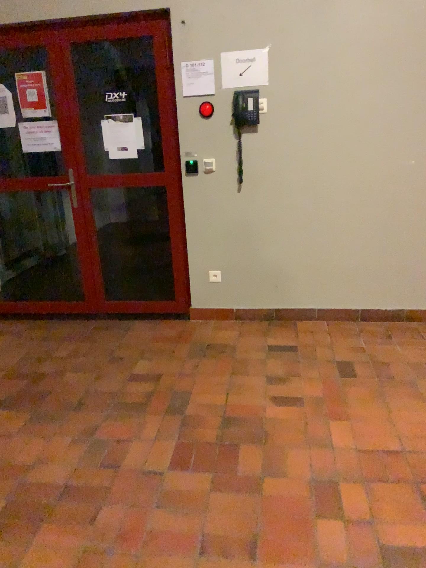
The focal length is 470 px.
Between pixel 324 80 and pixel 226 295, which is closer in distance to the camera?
pixel 324 80

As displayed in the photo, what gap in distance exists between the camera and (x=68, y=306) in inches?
152

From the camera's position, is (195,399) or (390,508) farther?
(195,399)

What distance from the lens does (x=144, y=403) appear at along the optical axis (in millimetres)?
2518

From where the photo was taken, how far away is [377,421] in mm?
2260

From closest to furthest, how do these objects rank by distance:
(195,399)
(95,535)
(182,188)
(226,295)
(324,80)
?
1. (95,535)
2. (195,399)
3. (324,80)
4. (182,188)
5. (226,295)

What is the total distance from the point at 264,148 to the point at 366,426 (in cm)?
184

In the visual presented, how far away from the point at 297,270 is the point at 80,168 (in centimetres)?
176

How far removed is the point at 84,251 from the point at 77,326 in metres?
0.58

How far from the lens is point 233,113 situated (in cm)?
307

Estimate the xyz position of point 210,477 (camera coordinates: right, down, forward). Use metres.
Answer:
(-0.01, 0.83, 1.96)

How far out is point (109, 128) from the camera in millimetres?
3340

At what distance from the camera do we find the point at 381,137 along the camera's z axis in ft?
9.85

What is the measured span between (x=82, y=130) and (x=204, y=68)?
100cm

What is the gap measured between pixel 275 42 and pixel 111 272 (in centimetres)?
262

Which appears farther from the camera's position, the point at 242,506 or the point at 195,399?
the point at 195,399

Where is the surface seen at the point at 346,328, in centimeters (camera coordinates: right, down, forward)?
(93, 35, 326)

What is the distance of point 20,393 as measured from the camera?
2.69 m

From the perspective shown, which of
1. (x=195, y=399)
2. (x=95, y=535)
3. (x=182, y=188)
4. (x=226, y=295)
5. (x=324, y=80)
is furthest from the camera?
(x=226, y=295)

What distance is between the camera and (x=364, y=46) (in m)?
2.86

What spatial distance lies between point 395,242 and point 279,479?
6.29 feet

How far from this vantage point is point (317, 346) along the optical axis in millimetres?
3051

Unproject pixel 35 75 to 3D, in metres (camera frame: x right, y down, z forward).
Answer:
(-1.24, -1.42, 3.30)
